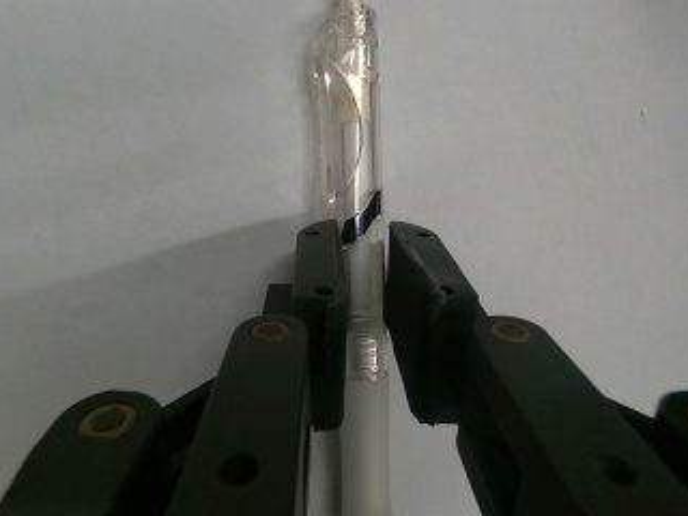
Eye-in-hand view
(1) What is the depth value of the surface at [588, 241] (centimeters)? Round it. Don't use digits.
Solution: Sixteen centimetres.
(2) Is the camera closer to the surface at [437, 196] than to the surface at [465, 342]? True or false?
Solution: False.
(3) Depth reading at the surface at [643, 338] (centimeters)? Round it. Don't use digits.
Solution: Eighteen centimetres.
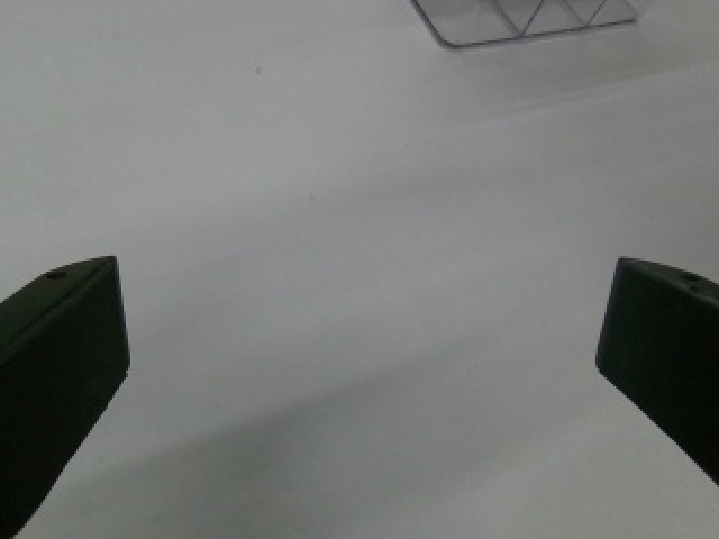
(4) What is the depth value of the surface at [394, 385] (centimeters)? Round it. Don't use digits.
Solution: Fifteen centimetres.
(5) Is the camera closer to the surface at [475, 64] than to the surface at [369, 263]? True or false?
Solution: False.
(6) Depth reading at the surface at [194, 50] (centimeters)? Round it. Don't use digits.
Solution: Twenty centimetres.
